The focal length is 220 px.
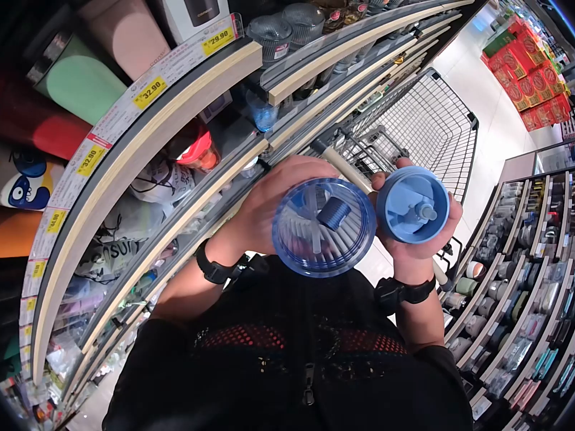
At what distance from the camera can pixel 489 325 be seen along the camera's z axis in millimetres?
767

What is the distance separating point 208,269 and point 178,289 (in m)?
0.072

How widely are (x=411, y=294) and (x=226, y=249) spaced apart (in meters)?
0.280

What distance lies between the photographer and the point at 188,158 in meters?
0.344

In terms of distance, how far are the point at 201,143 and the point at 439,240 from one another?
1.272 feet

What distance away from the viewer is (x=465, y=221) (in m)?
1.430

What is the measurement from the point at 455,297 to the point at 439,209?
61.40 inches

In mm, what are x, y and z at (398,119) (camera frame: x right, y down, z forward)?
(577, -498, 976)

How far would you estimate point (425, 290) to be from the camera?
11.05 inches

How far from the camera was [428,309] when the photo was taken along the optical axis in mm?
287

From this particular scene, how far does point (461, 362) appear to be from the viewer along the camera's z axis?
0.758 meters

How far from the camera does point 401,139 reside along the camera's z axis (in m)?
0.980

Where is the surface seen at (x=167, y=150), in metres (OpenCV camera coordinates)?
(-0.211, -0.114, 0.338)

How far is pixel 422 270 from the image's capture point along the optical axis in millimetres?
275

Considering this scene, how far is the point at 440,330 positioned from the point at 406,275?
154 mm

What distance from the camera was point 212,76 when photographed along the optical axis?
0.175 meters

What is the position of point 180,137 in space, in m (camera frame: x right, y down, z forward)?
(-0.182, -0.133, 0.330)
